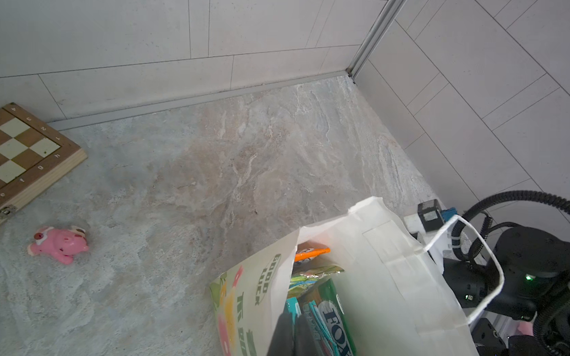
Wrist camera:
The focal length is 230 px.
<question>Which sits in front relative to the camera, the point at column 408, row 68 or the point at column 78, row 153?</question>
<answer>The point at column 78, row 153 is closest.</answer>
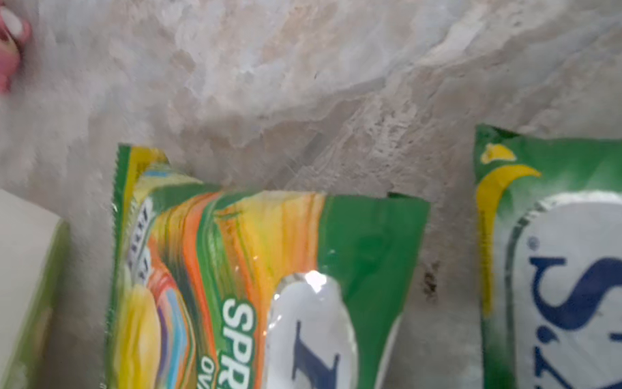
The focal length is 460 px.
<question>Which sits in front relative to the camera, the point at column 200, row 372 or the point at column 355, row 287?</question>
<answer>The point at column 355, row 287 is closest.</answer>
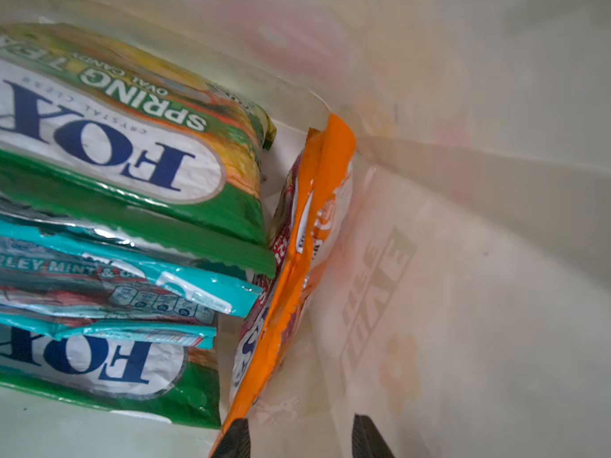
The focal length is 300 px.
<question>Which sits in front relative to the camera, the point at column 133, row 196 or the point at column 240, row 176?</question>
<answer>The point at column 133, row 196 is closest.</answer>
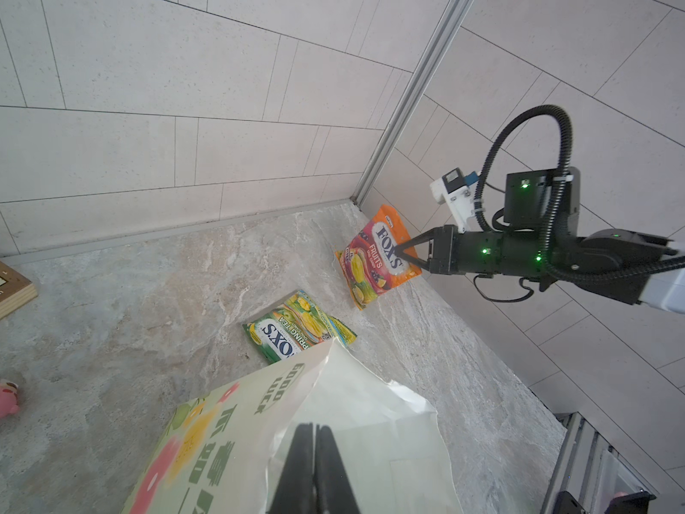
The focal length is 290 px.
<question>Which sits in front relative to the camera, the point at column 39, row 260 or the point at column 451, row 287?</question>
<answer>The point at column 39, row 260 is closest.</answer>
